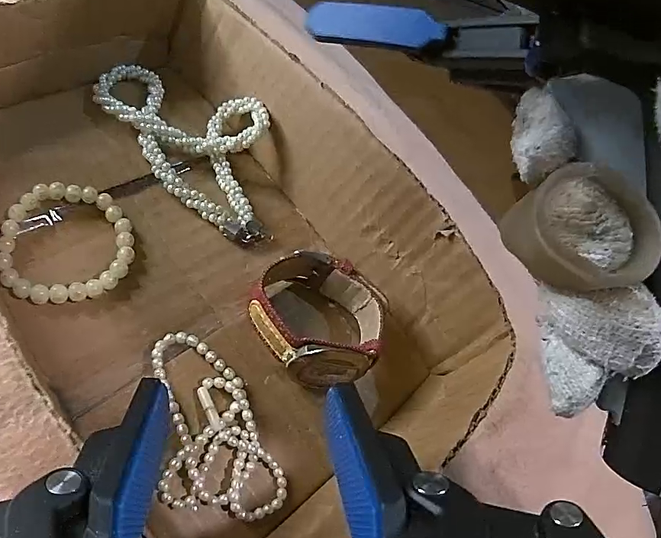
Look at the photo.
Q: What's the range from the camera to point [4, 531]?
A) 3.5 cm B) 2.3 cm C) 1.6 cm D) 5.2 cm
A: D) 5.2 cm
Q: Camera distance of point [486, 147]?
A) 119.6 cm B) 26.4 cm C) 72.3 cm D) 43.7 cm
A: A) 119.6 cm
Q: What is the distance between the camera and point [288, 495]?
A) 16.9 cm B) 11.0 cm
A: A) 16.9 cm
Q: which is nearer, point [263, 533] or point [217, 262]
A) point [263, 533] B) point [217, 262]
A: A) point [263, 533]
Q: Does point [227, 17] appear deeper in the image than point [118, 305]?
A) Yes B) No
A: A) Yes
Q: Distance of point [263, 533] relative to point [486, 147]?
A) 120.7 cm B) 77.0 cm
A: A) 120.7 cm
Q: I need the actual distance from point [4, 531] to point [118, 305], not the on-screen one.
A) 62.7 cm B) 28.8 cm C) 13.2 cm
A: C) 13.2 cm
